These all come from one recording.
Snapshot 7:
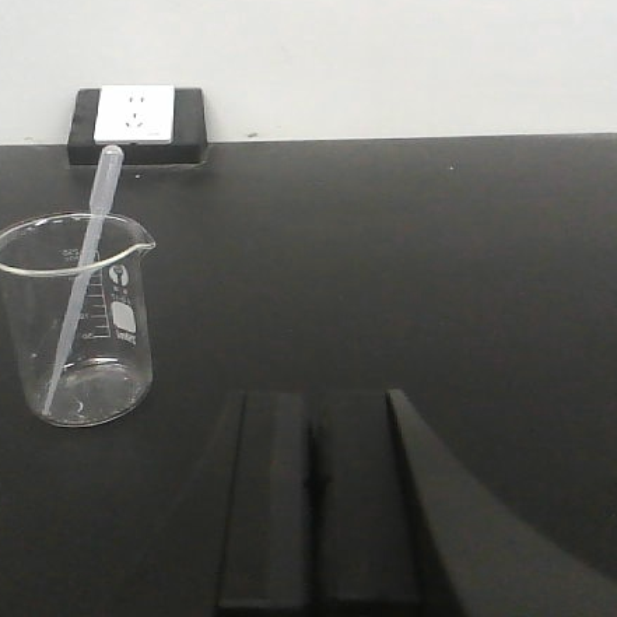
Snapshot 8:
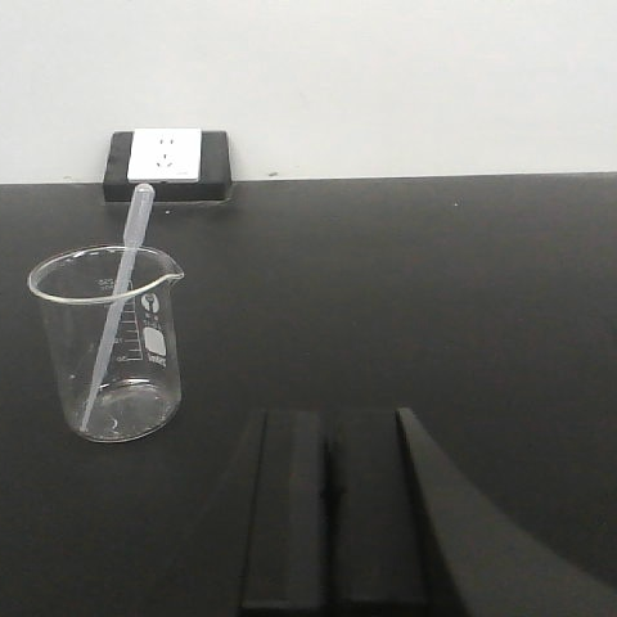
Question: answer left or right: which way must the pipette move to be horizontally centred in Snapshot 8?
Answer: Right

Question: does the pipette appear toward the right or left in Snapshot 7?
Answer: Left

